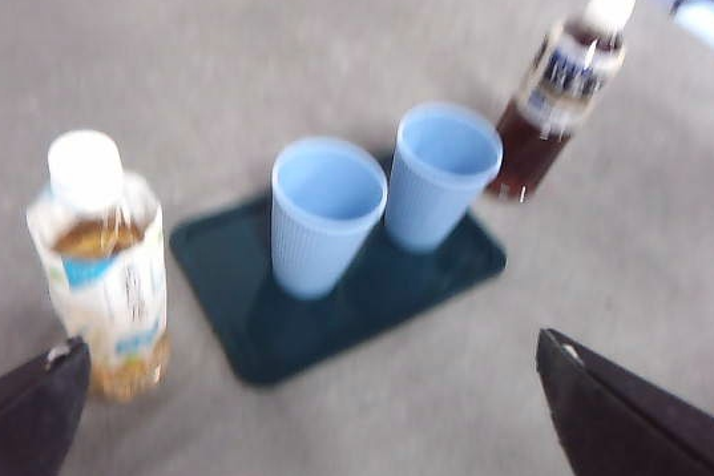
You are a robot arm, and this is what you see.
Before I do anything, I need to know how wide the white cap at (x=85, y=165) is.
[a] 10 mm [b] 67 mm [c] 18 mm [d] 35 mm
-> d
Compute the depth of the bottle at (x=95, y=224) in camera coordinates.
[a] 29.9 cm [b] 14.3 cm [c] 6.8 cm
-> a
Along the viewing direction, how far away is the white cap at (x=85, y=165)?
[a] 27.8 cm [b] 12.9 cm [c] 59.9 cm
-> a
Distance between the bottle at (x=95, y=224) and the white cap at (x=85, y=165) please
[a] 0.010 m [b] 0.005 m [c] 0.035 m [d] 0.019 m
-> c
